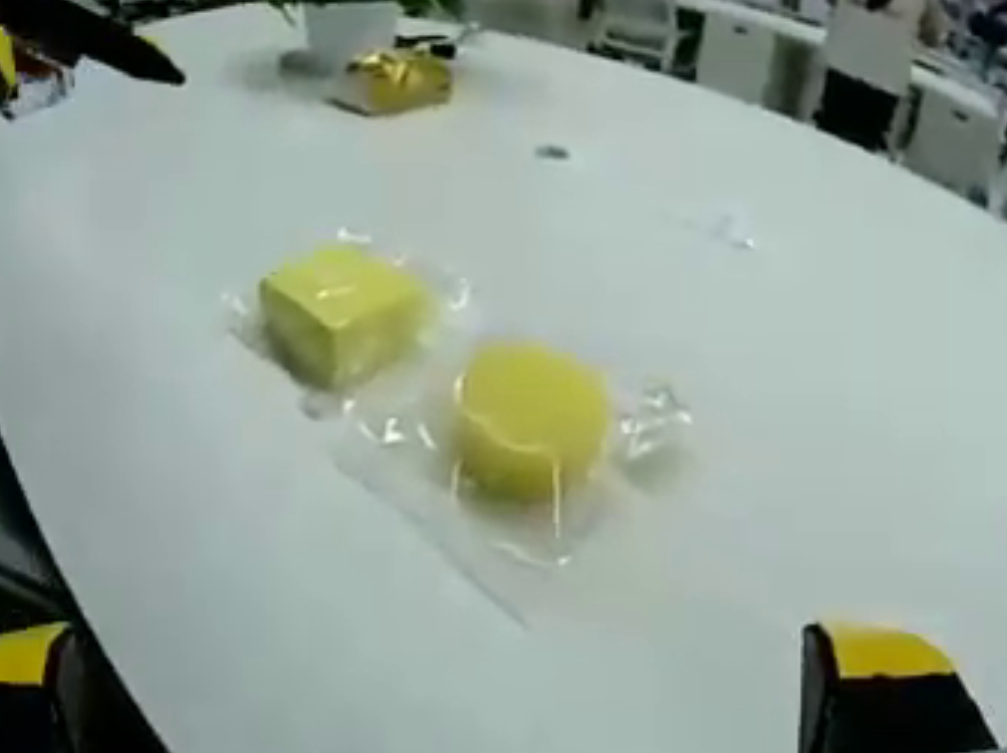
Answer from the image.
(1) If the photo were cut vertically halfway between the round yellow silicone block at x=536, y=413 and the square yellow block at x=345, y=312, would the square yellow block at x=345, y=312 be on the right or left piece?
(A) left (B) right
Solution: (A)
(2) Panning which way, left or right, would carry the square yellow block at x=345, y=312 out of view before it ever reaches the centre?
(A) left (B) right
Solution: (B)
